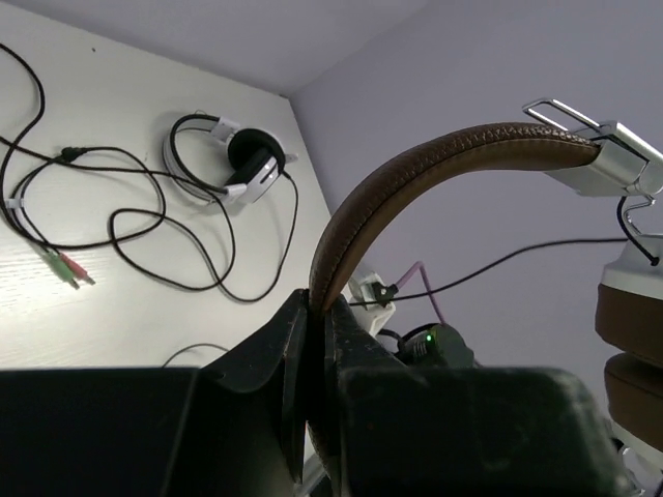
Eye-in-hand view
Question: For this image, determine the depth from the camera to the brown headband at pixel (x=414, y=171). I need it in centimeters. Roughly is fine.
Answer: About 12 cm from the camera.

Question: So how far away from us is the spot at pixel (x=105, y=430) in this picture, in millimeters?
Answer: 30 mm or so.

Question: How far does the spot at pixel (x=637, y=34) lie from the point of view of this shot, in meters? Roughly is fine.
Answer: About 0.65 m from the camera.

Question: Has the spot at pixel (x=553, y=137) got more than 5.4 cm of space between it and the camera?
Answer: Yep.

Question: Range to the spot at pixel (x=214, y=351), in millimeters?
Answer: It's 560 mm away.

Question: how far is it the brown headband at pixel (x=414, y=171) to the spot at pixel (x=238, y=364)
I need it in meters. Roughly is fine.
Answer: I'd say 0.07 m.

